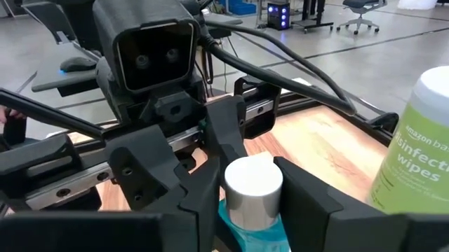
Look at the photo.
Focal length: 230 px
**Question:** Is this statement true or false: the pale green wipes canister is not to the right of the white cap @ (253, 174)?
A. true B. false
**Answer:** B.

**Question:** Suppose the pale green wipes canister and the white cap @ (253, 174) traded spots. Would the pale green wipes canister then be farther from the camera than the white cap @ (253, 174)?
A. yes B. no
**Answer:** B.

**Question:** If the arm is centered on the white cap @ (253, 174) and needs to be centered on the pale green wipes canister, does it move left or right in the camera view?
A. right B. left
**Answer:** A.

